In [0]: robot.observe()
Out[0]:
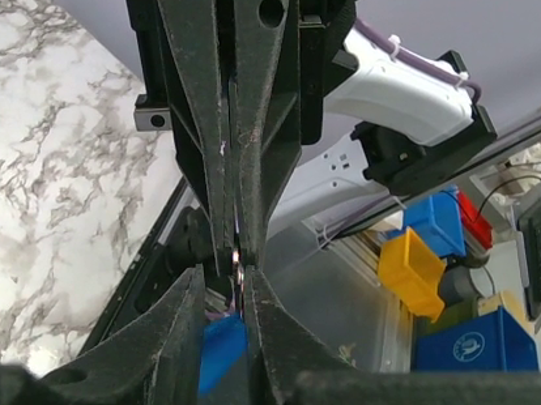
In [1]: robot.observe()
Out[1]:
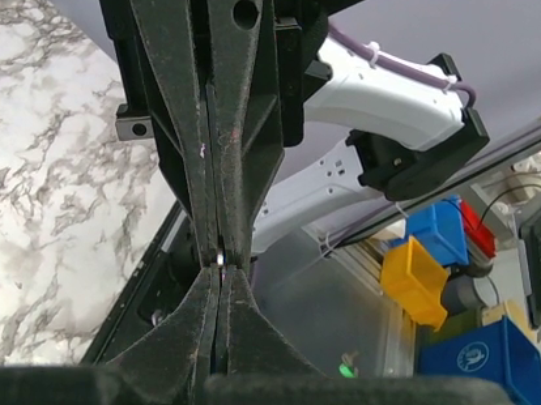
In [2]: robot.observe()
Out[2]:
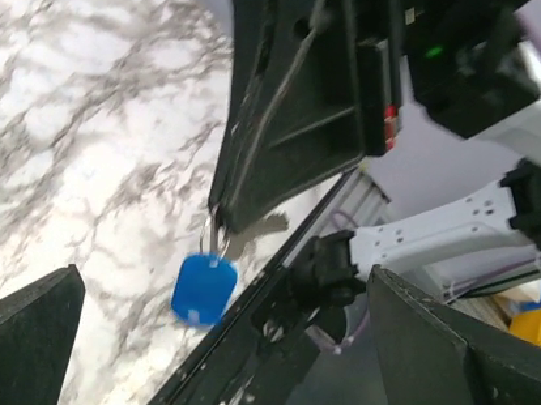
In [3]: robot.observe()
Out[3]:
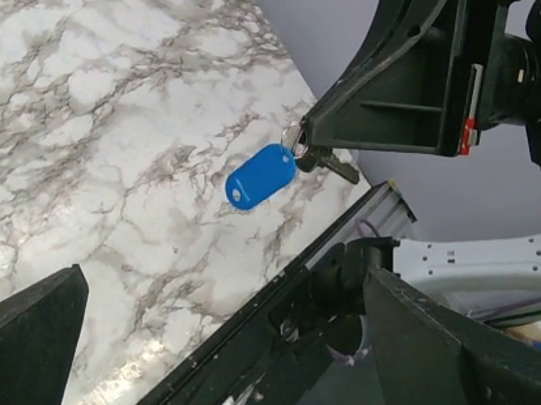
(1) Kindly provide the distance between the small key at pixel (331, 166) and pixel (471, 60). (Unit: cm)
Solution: 10
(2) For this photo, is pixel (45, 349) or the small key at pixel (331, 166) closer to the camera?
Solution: pixel (45, 349)
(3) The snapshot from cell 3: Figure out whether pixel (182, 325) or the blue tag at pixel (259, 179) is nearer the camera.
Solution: blue tag at pixel (259, 179)
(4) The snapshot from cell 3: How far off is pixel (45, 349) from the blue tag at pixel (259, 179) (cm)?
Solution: 16
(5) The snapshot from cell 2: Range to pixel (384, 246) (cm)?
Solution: 62
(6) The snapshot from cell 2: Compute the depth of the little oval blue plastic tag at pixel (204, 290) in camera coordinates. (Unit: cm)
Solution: 19
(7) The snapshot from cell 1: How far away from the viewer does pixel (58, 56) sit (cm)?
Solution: 76
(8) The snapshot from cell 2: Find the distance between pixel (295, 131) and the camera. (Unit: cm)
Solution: 21
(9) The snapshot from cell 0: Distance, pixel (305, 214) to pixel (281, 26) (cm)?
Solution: 46
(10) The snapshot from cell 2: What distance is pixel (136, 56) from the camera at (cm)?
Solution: 76
